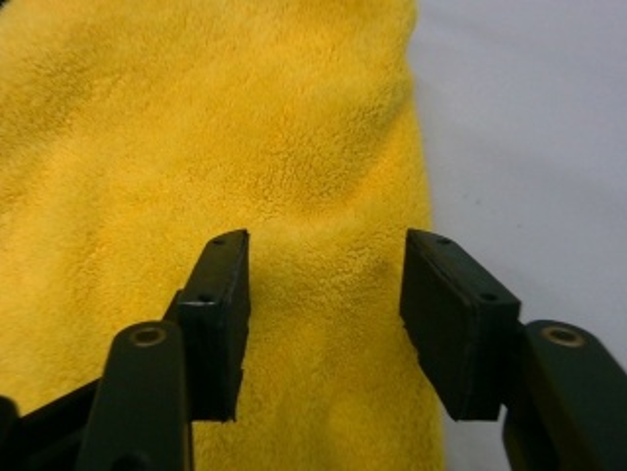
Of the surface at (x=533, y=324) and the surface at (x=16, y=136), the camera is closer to the surface at (x=533, y=324).
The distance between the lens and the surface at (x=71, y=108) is 16.4 centimeters.
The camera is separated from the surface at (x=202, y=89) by 17.1 centimeters.
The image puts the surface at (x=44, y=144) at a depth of 15.6 centimeters.
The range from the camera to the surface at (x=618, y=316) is 13.2 centimeters.
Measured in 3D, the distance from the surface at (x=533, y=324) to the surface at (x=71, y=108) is 17.5 centimeters.
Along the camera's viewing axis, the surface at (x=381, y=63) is 17.6 centimeters out.
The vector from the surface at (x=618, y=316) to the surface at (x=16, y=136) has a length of 21.7 centimeters.
